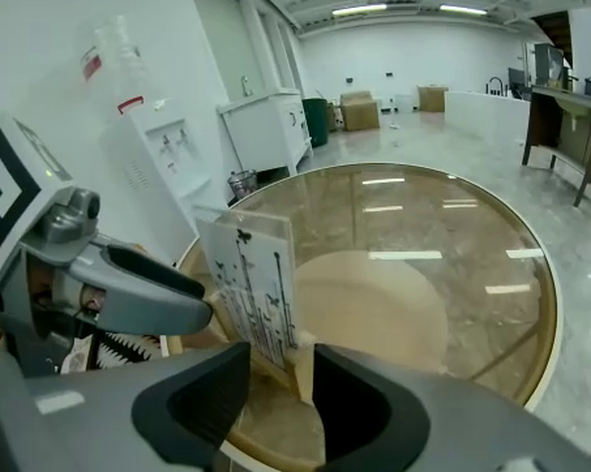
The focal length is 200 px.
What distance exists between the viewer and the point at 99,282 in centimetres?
7.0

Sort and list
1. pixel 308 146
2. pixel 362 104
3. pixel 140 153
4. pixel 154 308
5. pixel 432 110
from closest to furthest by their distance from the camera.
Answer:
pixel 154 308
pixel 140 153
pixel 308 146
pixel 362 104
pixel 432 110

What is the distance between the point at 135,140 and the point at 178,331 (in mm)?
719

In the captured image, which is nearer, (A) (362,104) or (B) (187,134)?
(B) (187,134)

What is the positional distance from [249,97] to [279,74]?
8.237ft

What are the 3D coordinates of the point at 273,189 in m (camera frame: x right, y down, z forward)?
(-0.058, -0.124, 0.515)

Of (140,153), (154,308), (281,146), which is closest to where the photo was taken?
(154,308)

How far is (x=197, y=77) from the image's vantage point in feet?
3.396

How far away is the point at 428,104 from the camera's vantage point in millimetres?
3415

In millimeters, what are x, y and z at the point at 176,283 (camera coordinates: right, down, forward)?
(-103, 40, 150)

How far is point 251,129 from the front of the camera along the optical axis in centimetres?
131.9

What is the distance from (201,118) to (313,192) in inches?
42.06

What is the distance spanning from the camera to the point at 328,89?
164.59 inches

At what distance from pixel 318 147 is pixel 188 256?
96.03 inches

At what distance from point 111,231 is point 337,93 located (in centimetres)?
527.3

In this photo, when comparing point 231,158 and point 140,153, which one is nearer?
point 140,153

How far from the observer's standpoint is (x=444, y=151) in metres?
1.517

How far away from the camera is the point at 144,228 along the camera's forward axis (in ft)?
2.418

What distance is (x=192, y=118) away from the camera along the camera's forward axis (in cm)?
102.1

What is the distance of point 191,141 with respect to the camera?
0.704 meters

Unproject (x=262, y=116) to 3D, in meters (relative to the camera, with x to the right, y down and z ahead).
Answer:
(-0.217, -0.835, 1.255)

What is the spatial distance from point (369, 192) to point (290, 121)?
127.1cm
